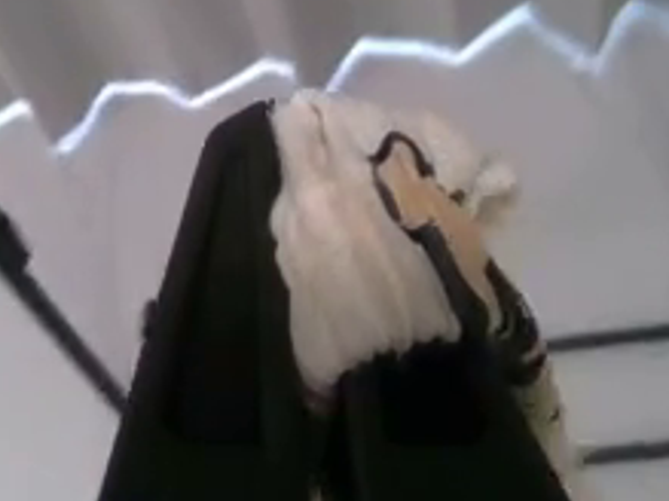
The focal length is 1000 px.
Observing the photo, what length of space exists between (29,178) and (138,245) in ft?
0.769

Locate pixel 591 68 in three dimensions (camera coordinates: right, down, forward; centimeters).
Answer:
(36.9, -26.7, 148.4)

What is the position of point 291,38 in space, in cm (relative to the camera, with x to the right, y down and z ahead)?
(-6.4, -31.0, 143.4)

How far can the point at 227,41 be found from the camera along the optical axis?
1.479m

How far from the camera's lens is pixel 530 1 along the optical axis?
1484 mm

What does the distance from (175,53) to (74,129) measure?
216mm

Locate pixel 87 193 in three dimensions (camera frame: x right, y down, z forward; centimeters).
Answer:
(-37.9, -8.5, 148.1)

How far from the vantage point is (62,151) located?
1523 mm

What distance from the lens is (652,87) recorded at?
145.8cm

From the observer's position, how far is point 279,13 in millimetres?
1400

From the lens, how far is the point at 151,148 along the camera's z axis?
59.36 inches

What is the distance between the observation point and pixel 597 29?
1455 mm

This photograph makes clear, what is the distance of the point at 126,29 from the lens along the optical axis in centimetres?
143.9

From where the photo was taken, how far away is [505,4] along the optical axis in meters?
1.487
